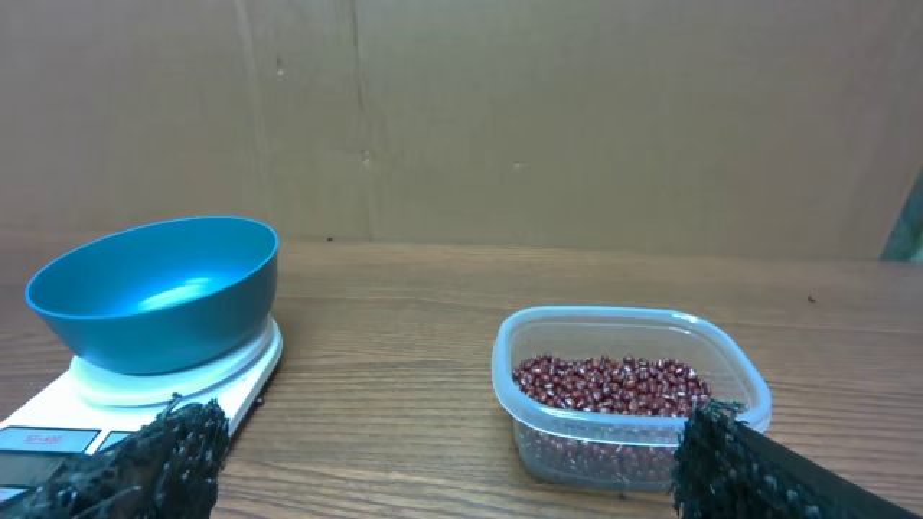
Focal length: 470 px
In this photo, is the scale at (97, 404) on the left or the right side of the gripper?
=> Left
As pictured, are the gripper fingers to the right or the left of the bowl at (152, 322)?
=> Right
Compared to the bowl at (152, 322), is the scale at (97, 404) down or up on screen?
=> Down
